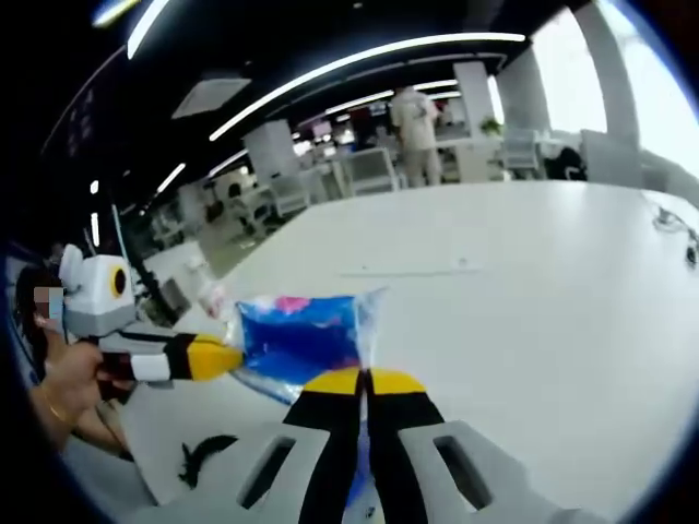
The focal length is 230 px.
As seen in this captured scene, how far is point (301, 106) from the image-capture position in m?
4.535

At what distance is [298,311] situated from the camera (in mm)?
165

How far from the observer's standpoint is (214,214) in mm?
4809

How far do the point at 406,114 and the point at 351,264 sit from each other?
7.342ft

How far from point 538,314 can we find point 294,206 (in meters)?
2.985

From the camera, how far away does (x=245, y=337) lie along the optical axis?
16.7cm

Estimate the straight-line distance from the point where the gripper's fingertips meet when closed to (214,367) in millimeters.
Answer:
126

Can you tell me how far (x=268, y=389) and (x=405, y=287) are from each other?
0.295 meters

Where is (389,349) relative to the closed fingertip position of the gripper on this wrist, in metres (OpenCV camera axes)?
(0.026, 0.053, 0.161)

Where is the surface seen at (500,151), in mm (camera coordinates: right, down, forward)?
(1754, -1456, 2261)

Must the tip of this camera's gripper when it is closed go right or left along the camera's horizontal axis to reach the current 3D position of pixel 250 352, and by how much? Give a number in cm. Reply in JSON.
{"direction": "left", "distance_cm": 10.0}

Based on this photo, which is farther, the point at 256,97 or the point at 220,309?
the point at 256,97

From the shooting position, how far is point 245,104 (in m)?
3.244

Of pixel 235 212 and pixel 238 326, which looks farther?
pixel 235 212

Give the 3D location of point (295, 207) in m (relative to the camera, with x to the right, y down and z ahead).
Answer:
(-0.858, -0.775, 2.889)

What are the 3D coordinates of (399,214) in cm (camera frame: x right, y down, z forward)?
(11.9, -16.4, 70.4)

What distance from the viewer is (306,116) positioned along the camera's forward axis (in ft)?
15.409

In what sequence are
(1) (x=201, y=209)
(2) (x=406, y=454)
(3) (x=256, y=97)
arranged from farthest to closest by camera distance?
1. (1) (x=201, y=209)
2. (3) (x=256, y=97)
3. (2) (x=406, y=454)

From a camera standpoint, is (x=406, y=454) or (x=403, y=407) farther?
(x=403, y=407)

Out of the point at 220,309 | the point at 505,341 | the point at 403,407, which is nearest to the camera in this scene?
the point at 403,407

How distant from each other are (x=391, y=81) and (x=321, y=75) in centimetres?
164.6

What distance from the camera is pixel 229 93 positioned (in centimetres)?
217.5

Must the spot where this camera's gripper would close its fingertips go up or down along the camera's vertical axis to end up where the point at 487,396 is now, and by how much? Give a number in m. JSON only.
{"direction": "down", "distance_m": 0.081}

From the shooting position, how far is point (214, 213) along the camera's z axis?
480.7cm

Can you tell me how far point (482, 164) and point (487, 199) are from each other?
2.382 m

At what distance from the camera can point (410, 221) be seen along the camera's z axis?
24.93 inches

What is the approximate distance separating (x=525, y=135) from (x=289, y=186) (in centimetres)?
313.9
